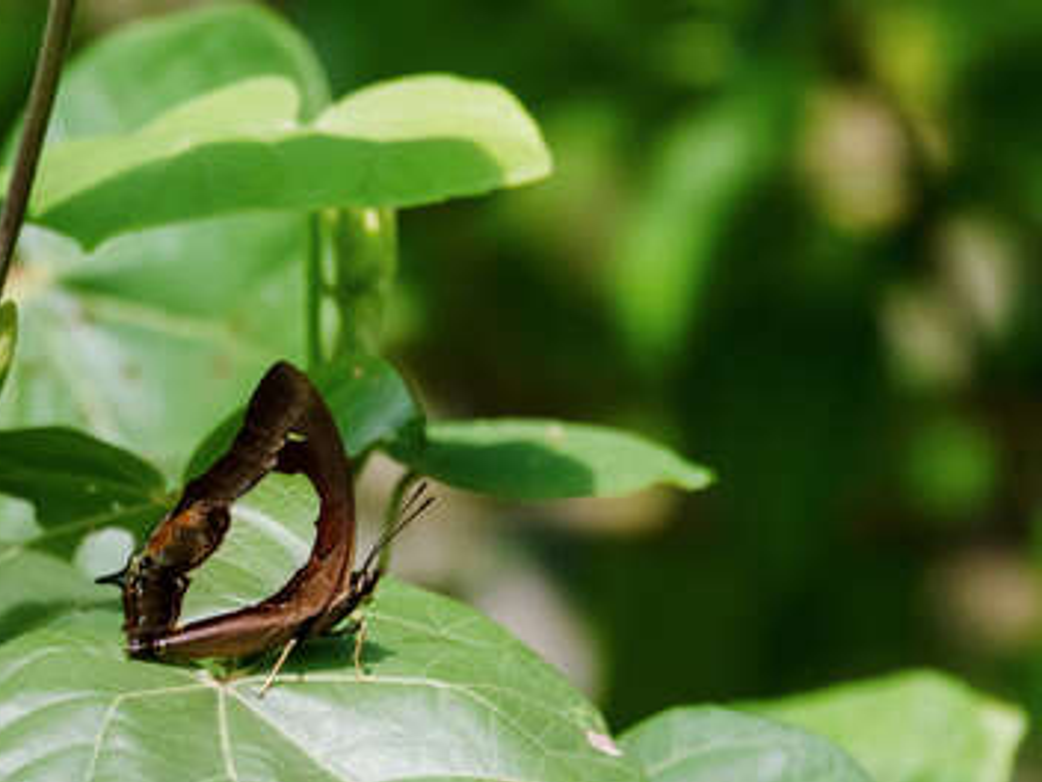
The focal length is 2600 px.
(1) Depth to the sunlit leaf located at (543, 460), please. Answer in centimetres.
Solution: 38.6 cm
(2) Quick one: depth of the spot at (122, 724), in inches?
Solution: 11.5 in
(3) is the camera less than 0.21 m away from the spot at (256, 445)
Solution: No
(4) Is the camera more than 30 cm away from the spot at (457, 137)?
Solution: Yes
